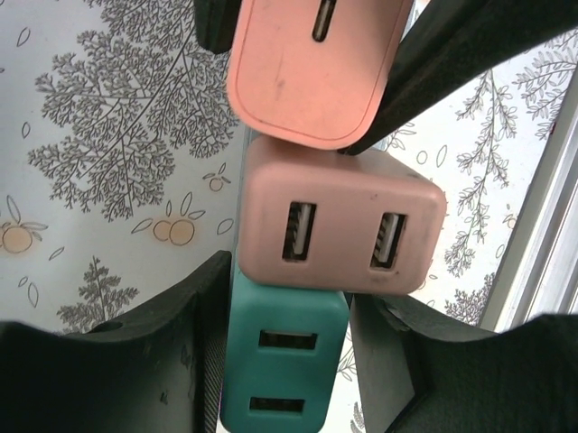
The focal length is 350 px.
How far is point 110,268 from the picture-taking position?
14.2 cm

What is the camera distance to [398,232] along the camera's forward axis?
7.9 centimetres

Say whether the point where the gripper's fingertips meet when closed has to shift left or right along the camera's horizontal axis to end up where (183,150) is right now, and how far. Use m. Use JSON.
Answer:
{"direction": "left", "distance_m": 0.043}

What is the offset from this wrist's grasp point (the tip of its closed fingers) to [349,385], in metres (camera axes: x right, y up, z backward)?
(0.030, -0.065, -0.024)

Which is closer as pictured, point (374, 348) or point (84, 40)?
point (374, 348)

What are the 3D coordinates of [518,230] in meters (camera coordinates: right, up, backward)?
(0.128, -0.007, -0.193)

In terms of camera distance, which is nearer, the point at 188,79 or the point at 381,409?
the point at 381,409

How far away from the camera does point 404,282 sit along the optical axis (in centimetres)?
8.0

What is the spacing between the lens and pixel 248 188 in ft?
0.244

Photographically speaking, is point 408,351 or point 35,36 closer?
point 408,351

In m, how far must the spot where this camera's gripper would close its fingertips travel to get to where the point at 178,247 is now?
0.046

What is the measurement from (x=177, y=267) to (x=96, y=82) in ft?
0.259

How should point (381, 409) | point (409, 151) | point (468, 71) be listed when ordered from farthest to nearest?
point (409, 151), point (381, 409), point (468, 71)

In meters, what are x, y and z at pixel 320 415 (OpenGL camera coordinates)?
(0.010, -0.055, -0.097)

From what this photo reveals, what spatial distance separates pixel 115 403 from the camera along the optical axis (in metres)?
0.053

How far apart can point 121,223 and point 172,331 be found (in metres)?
0.085

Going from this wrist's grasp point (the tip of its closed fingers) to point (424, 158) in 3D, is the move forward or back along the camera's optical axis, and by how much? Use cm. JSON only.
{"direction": "forward", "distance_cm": 2.4}

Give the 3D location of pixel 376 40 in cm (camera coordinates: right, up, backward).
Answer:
(1.5, 2.8, -5.6)

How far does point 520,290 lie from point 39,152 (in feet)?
0.798

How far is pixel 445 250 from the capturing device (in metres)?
0.181

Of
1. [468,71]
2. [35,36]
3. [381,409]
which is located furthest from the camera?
[35,36]

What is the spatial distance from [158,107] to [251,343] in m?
0.102

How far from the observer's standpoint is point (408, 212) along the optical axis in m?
0.074

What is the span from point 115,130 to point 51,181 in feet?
0.100

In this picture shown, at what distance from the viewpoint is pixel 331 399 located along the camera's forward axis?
0.172m

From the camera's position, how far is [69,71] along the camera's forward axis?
132 mm

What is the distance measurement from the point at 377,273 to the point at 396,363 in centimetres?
2.0
